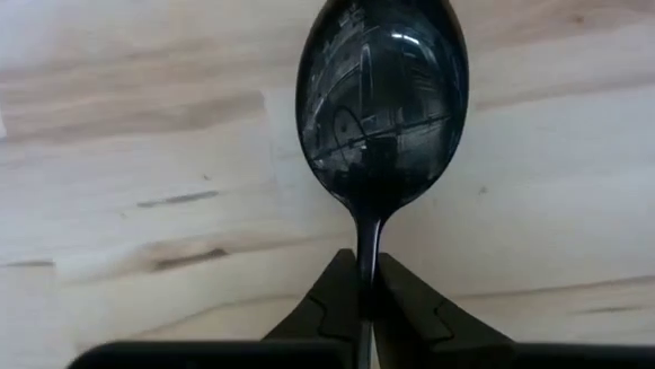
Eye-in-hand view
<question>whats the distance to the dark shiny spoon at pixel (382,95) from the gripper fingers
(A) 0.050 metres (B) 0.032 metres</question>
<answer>A</answer>
